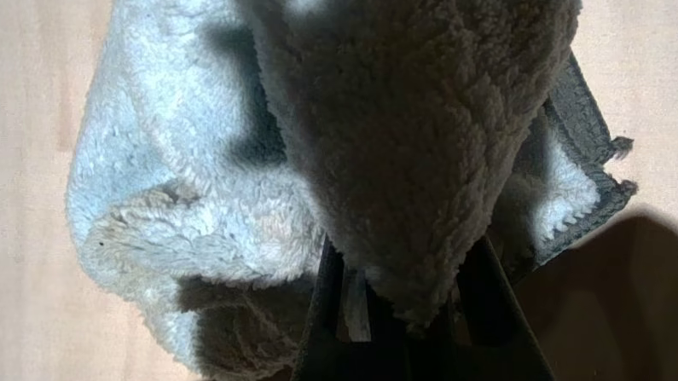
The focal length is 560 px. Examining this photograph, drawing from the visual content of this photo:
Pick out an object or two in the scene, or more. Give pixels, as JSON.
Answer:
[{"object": "cloth", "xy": [281, 139]}]

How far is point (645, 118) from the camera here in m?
0.144

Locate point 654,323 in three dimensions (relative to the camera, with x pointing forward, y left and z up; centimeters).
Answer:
(15.4, -9.0, -3.8)

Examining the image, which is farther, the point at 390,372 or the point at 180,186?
the point at 180,186

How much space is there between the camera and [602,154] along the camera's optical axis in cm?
13.5

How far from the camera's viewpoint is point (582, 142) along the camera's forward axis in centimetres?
12.9

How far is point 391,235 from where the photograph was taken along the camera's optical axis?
91 mm

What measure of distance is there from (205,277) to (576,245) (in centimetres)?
10.0

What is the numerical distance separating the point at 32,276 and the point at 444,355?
0.136 meters

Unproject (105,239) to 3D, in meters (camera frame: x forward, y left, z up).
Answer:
(0.116, 0.048, -0.010)

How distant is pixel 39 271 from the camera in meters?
0.164

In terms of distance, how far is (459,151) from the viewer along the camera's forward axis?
0.091m

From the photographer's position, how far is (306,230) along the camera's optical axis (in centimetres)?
11.3

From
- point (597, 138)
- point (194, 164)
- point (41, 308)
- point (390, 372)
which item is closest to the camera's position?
point (390, 372)

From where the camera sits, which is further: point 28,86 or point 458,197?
point 28,86

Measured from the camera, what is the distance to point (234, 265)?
0.381 ft

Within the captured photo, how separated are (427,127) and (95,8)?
0.105 metres

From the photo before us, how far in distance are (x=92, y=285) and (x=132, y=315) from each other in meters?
0.015
